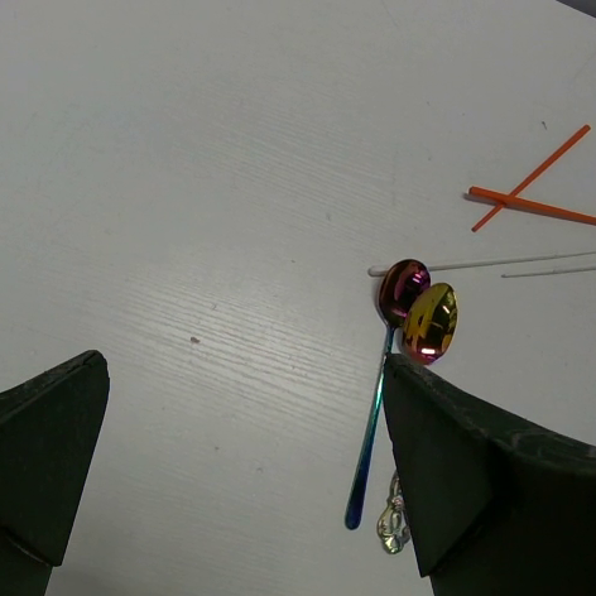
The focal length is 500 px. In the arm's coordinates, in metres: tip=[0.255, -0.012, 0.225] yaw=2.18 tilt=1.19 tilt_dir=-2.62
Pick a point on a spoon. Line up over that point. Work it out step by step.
Spoon: at (405, 280)
Spot straight below the gripper: (187, 419)
Error right in the picture ≈ 0.162 m
Error up in the picture ≈ 0.106 m
Picture right, in the arm's axes = (cos(yaw), sin(yaw)) = (cos(2.18), sin(2.18)) = (-0.572, 0.820)
Picture up, in the arm's axes = (-sin(yaw), cos(yaw)) = (-0.820, -0.572)
Move = error right × picture right + error up × picture up = 0.162 × (-0.572, 0.820) + 0.106 × (-0.820, -0.572) = (-0.180, 0.072) m
New position = tip + move = (0.255, -0.012) + (-0.180, 0.072) = (0.075, 0.060) m
Distance to move = √((-0.180)² + 0.072²) = 0.194 m
Lined up before moving (within 0.02 m)? 0.194 ≥ 0.02, so no
